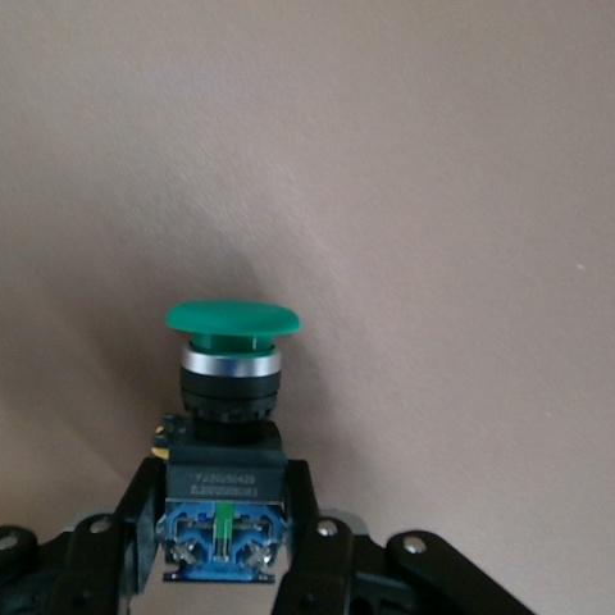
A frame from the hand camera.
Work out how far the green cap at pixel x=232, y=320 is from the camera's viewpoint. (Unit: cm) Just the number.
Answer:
13.4
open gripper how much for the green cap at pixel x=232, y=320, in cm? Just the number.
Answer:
1.6
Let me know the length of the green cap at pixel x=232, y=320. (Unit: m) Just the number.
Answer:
0.036
